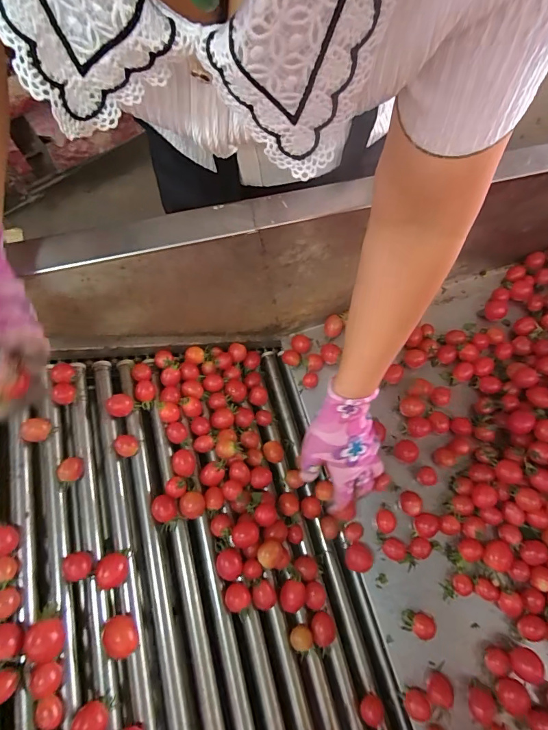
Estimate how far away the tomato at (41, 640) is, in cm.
36.5
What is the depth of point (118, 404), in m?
0.48
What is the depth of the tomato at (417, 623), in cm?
46.5
